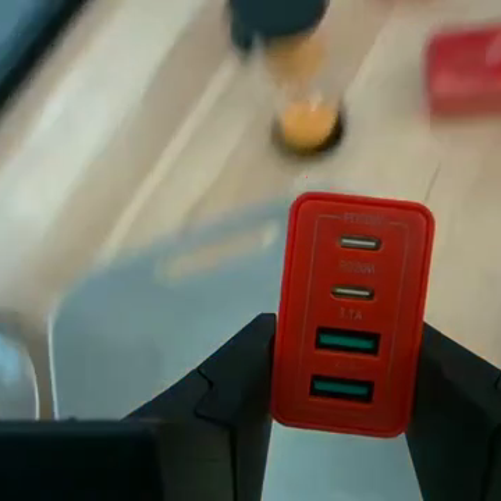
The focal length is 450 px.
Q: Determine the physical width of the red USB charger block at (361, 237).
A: I'd estimate 1.1 in.
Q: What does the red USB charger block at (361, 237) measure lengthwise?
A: I make the red USB charger block at (361, 237) about 1.8 in.
